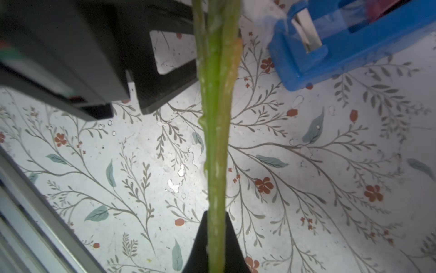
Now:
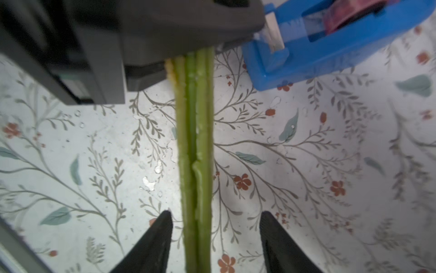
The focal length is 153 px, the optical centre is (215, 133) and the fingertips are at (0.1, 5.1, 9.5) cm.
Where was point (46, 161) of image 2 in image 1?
[87, 165]
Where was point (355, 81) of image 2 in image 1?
[394, 72]
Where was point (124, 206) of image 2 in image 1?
[152, 207]
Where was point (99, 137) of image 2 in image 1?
[128, 144]
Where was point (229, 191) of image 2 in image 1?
[250, 194]
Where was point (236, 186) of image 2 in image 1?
[258, 189]
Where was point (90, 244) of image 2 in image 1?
[125, 239]
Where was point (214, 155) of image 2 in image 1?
[234, 159]
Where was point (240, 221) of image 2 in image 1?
[263, 225]
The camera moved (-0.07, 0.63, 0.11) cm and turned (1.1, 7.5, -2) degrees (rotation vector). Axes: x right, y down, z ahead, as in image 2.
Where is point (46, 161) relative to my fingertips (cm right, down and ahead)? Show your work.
Match in image 1: (87, 165)
Lens distortion: small
With the camera's turn undone = (87, 165) rotated by (-1.1, -7.5, 2) degrees = (47, 167)
Shift in y = 167 - 161 = 6 px, too small to triangulate
Depth ≈ 15.2 cm
Right of the camera ≈ -16.9 cm
Down from the camera ≈ 2.6 cm
From the fingertips = (right, down, depth) - fingertips = (-16.9, 2.6, 15.2) - (0.1, 5.1, 9.5) = (-17.0, -2.5, 5.7) cm
Between the fingers? no
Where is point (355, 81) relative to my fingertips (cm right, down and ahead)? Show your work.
Match in image 1: (394, 72)
Lens distortion: small
With the camera's turn undone = (394, 72) rotated by (-1.1, -7.5, 2) degrees = (353, 88)
Shift in y = 88 - 81 = 7 px, too small to triangulate
Depth ≈ 14.4 cm
Right of the camera ≈ 13.3 cm
Down from the camera ≈ -4.6 cm
From the fingertips = (right, down, depth) - fingertips = (13.3, -4.6, 14.4) - (0.1, 5.1, 9.5) = (13.2, -9.7, 4.9) cm
Between the fingers? no
